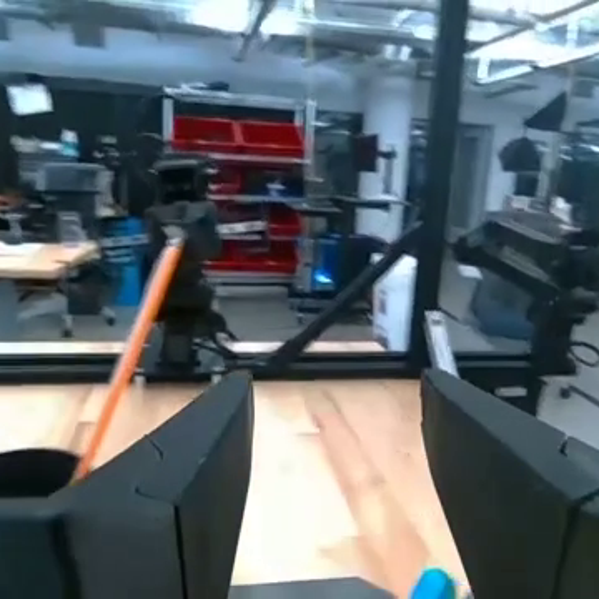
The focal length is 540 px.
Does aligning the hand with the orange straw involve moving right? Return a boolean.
false
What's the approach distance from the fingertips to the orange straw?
160 millimetres
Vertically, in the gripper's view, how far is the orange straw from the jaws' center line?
down 118 millimetres
